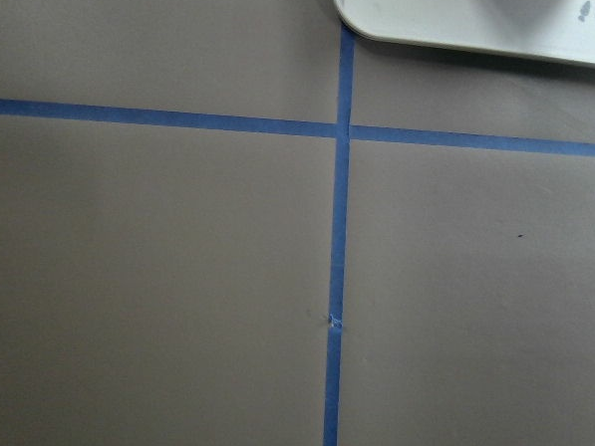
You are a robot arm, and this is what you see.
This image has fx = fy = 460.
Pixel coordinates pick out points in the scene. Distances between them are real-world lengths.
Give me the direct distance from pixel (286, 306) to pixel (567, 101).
25.9 cm
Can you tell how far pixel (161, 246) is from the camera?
About 30.9 cm from the camera.
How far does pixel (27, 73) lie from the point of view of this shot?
That's 29.7 cm.
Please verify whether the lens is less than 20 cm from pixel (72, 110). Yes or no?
no
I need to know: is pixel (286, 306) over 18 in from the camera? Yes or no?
no
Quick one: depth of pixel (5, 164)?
29.5 cm or so.
